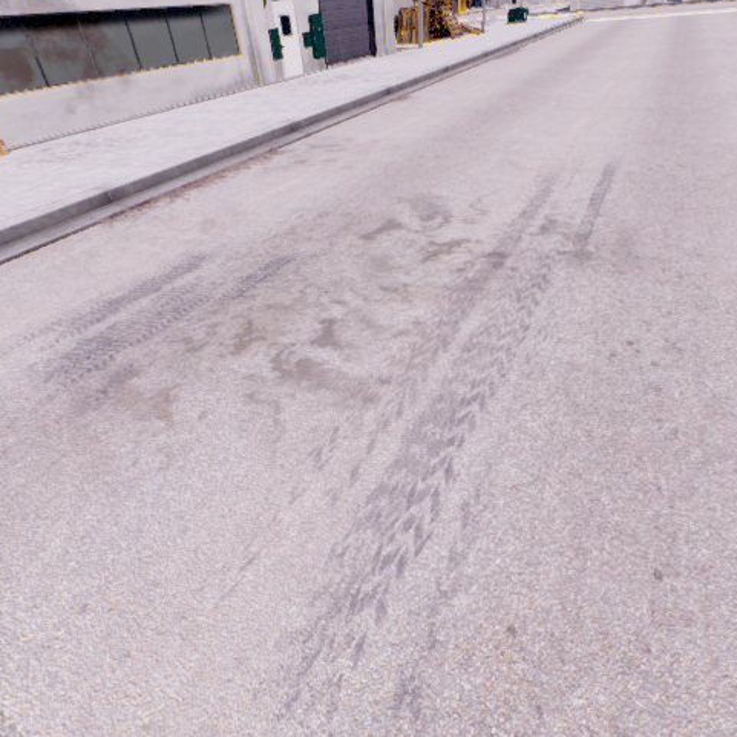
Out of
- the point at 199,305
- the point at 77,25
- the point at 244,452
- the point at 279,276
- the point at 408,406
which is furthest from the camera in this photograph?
the point at 77,25

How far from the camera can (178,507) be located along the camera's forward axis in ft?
9.15

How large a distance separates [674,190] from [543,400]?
4.78 meters

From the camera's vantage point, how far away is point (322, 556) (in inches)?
96.3

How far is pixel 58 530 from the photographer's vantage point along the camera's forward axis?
108 inches

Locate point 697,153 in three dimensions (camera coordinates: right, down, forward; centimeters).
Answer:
(506, -329, 743)

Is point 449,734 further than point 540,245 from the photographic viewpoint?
No

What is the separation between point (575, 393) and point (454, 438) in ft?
3.06

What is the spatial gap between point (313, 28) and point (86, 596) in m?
23.7

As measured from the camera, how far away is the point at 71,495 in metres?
2.94

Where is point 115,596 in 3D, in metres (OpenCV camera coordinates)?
(-1.21, 1.10, 2.38)

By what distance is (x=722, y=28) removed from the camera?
24.5m

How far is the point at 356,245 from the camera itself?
566cm

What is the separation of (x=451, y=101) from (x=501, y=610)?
13.9 m

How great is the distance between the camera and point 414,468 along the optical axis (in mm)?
2860

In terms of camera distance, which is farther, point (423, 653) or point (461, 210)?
point (461, 210)

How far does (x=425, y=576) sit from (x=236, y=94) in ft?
58.1

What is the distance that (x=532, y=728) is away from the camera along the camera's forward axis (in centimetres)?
178

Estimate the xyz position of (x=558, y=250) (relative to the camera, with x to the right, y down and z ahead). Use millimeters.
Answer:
(1990, -1229, 5080)

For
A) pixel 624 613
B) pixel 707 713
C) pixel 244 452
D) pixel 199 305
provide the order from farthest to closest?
pixel 199 305, pixel 244 452, pixel 624 613, pixel 707 713

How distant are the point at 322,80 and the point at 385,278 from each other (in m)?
15.7

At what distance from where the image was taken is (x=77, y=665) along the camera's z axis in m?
2.14

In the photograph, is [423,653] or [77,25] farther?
[77,25]
